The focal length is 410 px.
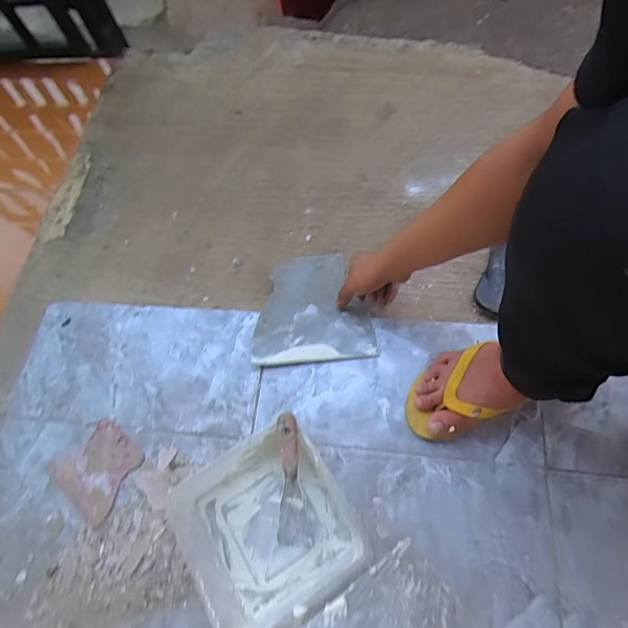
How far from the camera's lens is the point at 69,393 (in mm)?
663

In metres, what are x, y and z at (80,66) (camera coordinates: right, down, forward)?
(-0.583, -0.617, 1.034)

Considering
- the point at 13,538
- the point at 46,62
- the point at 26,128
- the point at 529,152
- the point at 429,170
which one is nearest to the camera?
the point at 529,152

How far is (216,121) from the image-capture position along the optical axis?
0.89m

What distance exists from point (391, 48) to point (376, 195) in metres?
0.43

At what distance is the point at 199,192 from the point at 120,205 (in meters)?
0.15

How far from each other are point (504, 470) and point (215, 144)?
0.80m

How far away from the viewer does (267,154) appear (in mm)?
867

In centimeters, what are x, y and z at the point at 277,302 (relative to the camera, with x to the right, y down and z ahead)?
(-5.9, -1.9, 68.0)

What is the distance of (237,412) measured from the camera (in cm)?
62.1

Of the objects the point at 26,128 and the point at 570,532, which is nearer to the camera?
the point at 570,532

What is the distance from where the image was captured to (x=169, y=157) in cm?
86.5

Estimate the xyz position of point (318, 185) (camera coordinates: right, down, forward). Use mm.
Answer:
(9, -257, 828)

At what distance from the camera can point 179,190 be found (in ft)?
2.69

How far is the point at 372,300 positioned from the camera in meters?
0.67

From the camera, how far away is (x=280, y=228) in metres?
0.80

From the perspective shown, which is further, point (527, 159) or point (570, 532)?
point (570, 532)

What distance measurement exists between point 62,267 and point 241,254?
32.6 cm

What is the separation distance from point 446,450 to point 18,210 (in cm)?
186.5

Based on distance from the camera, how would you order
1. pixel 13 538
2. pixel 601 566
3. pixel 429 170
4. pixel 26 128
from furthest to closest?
pixel 26 128
pixel 429 170
pixel 13 538
pixel 601 566

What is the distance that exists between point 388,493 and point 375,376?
16.0 centimetres

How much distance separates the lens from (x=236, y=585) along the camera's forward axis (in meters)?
0.53

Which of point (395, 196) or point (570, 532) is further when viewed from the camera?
point (395, 196)
